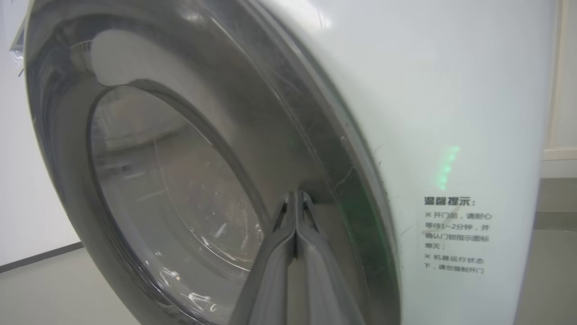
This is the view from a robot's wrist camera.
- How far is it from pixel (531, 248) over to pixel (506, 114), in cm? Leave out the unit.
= 7.8
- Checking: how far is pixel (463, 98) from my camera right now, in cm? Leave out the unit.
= 9.2
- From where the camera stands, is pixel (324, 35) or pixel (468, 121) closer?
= pixel (468, 121)
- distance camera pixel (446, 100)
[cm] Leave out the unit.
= 9.2
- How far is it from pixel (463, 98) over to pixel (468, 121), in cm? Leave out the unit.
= 1.0
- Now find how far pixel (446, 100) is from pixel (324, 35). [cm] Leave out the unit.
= 8.0
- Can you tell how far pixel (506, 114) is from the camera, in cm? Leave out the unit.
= 9.4
